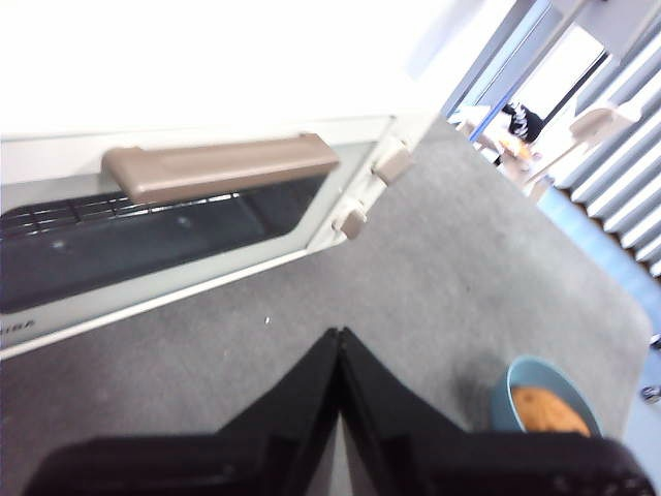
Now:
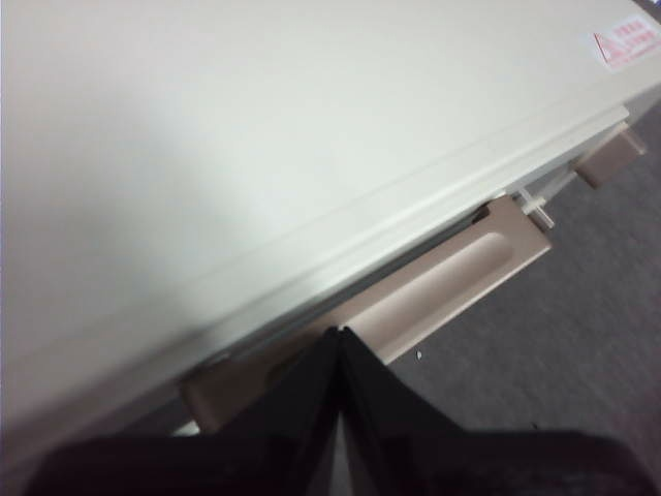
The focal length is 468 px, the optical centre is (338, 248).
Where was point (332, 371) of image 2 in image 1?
on the gripper
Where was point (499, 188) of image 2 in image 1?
[307, 122]
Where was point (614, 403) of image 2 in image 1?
[408, 369]
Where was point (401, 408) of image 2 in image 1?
on the gripper
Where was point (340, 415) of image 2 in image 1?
on the gripper
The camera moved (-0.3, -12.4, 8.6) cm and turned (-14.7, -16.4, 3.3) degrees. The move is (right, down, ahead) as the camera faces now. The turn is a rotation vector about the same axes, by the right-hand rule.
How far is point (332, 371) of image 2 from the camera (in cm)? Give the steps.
Match in image 1: it moves with the camera, so can't triangulate
Depth by eye ≈ 10.5 cm
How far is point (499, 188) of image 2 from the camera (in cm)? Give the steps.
Match in image 1: (307, 122)
Lens distortion: small
With the camera's turn undone = (307, 122) rotated by (14.7, 16.4, -3.3) degrees = (435, -27)
Parallax in y = -27 - 188 = -215 px
Pixels from centre = -27 - 248 = -275 px
Depth = (focal length · move down - pixels from centre · move ahead) / parallax = (468 · (-12.4) - (-275) · 8.6) / (-215) = (-5803.2 - (-2365)) / (-215) = -3438.2 / (-215) = 16.0 cm
